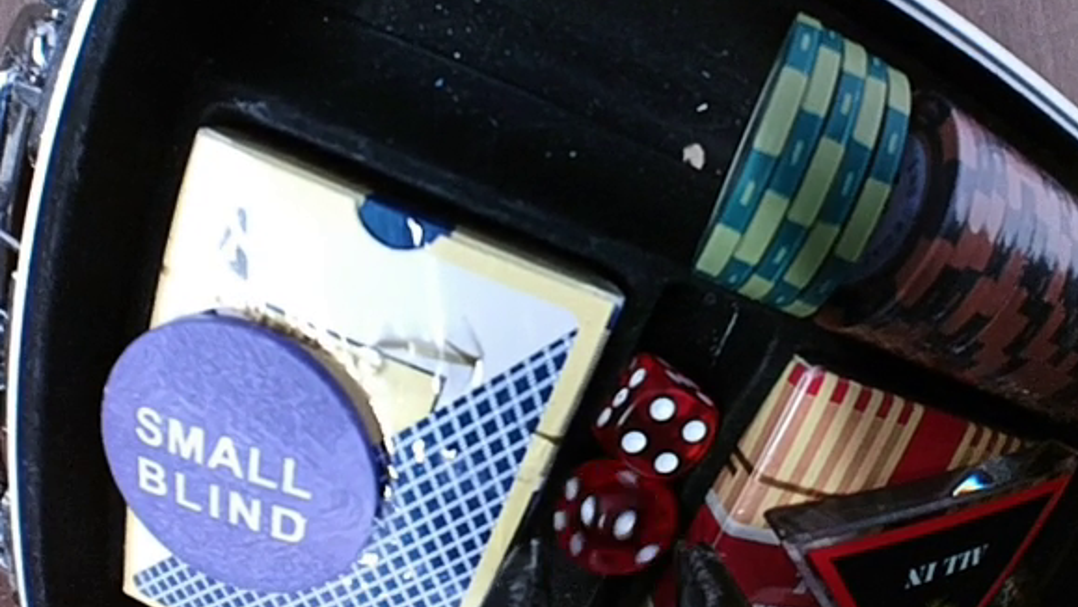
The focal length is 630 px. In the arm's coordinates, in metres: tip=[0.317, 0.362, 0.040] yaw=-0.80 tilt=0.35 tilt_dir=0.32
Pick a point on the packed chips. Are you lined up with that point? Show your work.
Packed chips: at (1043, 283)
Going straight down, the gripper lands at: (613, 564)
Offset right in the picture ≈ 0.059 m
Offset up in the picture ≈ 0.047 m
Picture right, in the arm's axes = (cos(yaw), sin(yaw)) = (cos(-0.80), sin(-0.80)) = (0.697, -0.717)
Picture up, in the arm's axes = (-sin(yaw), cos(yaw)) = (0.717, 0.697)
Move = offset right × picture right + offset up × picture up = 0.059 × (0.697, -0.717) + 0.047 × (0.717, 0.697) = (0.075, -0.010) m
Target = tip + move = (0.317, 0.362) + (0.075, -0.010) = (0.392, 0.352) m
Distance to move = √(0.075² + (-0.010)²) = 0.076 m
Lined up (within 0.02 m)? 0.076 ≥ 0.02, so no
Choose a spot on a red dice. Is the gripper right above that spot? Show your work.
Red dice: at (652, 419)
Going straight down, the gripper lands at: (613, 564)
Offset right in the picture ≈ 0.007 m
Offset up in the picture ≈ 0.026 m
Picture right, in the arm's axes = (cos(yaw), sin(yaw)) = (cos(-0.80), sin(-0.80)) = (0.697, -0.717)
Picture up, in the arm's axes = (-sin(yaw), cos(yaw)) = (0.717, 0.697)
Move = offset right × picture right + offset up × picture up = 0.007 × (0.697, -0.717) + 0.026 × (0.717, 0.697) = (0.024, 0.013) m
Target = tip + move = (0.317, 0.362) + (0.024, 0.013) = (0.341, 0.375) m
Distance to move = √(0.024² + 0.013²) = 0.027 m
Lined up (within 0.02 m)? 0.027 ≥ 0.02, so no
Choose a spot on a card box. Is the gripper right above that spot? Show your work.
Card box: at (503, 404)
Going straight down, the gripper lands at: (613, 564)
Offset right in the picture ≈ -0.015 m
Offset up in the picture ≈ 0.032 m
Picture right, in the arm's axes = (cos(yaw), sin(yaw)) = (cos(-0.80), sin(-0.80)) = (0.697, -0.717)
Picture up, in the arm's axes = (-sin(yaw), cos(yaw)) = (0.717, 0.697)
Move = offset right × picture right + offset up × picture up = -0.015 × (0.697, -0.717) + 0.032 × (0.717, 0.697) = (0.012, 0.033) m
Target = tip + move = (0.317, 0.362) + (0.012, 0.033) = (0.329, 0.395) m
Distance to move = √(0.012² + 0.033²) = 0.035 m
Lined up (within 0.02 m)? 0.035 ≥ 0.02, so no
